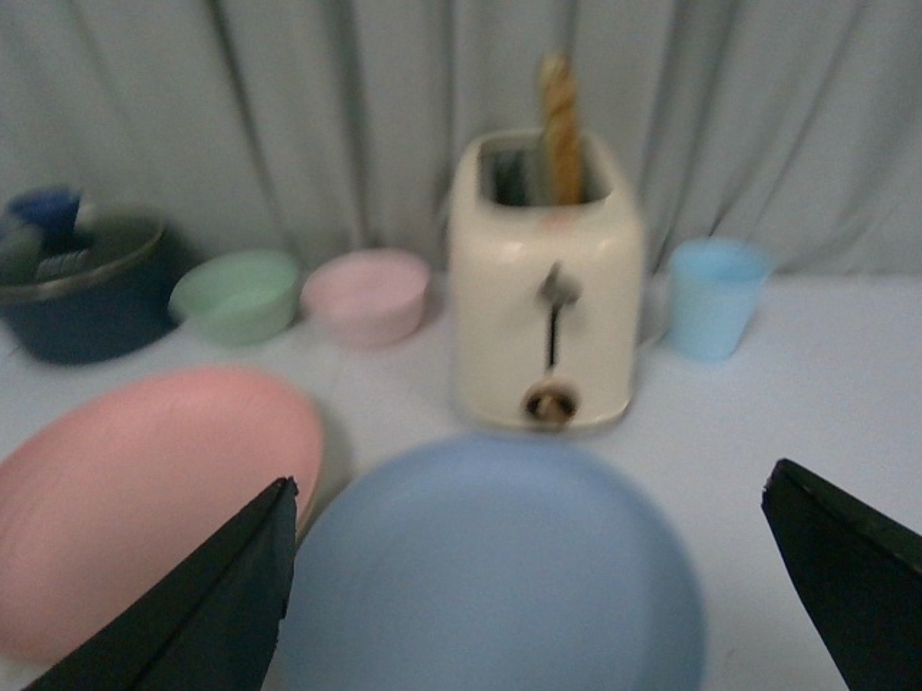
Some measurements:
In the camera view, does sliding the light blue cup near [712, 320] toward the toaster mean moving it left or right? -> Left
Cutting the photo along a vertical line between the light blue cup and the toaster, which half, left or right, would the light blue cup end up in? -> Right
